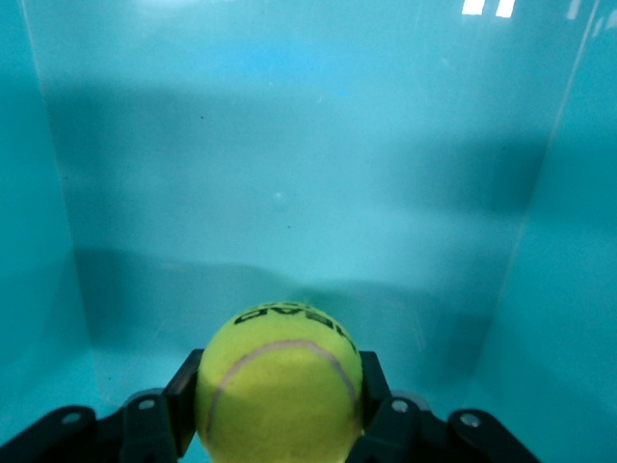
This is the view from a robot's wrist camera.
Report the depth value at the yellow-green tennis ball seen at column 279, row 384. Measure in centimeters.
11.6 cm.
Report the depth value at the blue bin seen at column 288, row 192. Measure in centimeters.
16.8 cm.
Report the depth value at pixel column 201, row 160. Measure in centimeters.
16.6 cm.
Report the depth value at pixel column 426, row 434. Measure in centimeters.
10.7 cm.
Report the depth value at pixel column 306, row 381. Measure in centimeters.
11.8 cm.
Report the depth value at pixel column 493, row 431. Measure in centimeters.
10.0 cm.
